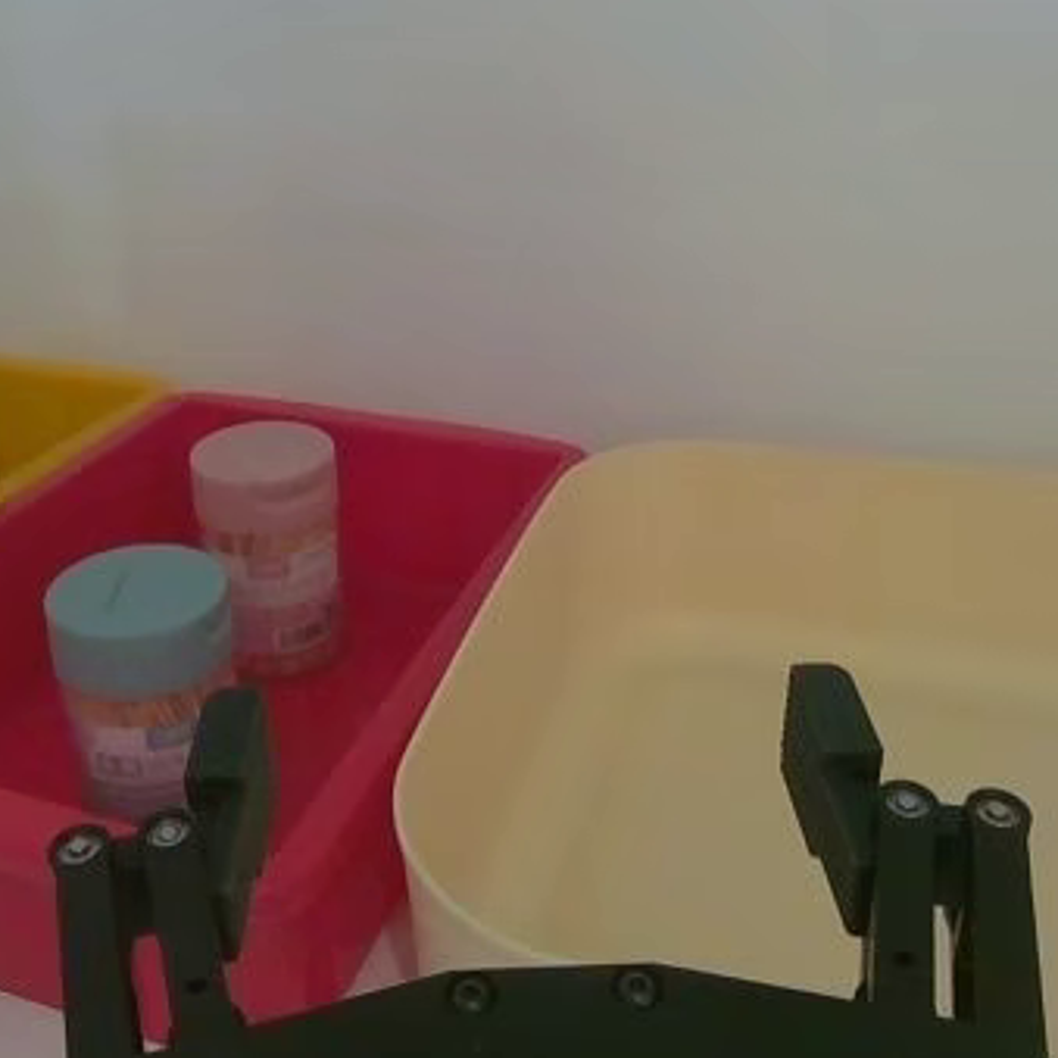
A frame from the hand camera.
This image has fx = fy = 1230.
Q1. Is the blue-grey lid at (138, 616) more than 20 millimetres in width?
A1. yes

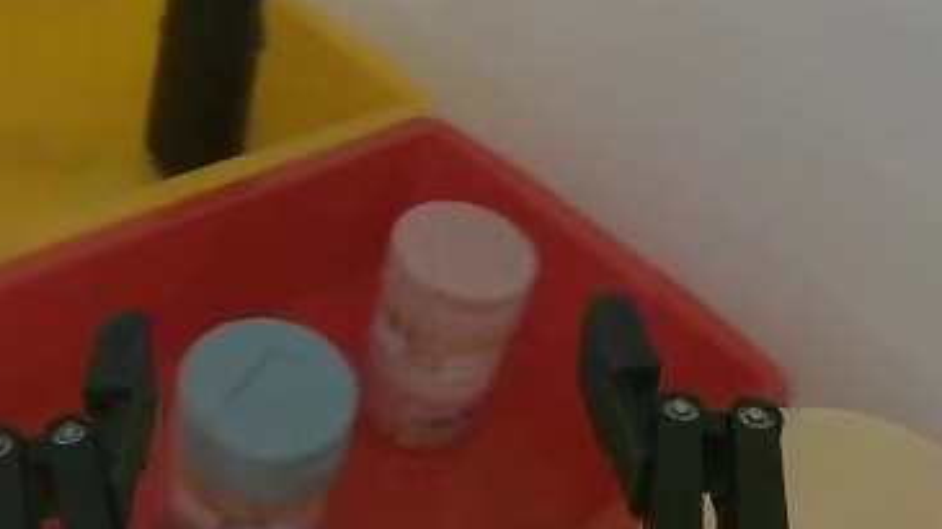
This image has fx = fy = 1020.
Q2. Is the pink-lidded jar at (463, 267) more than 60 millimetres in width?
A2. no

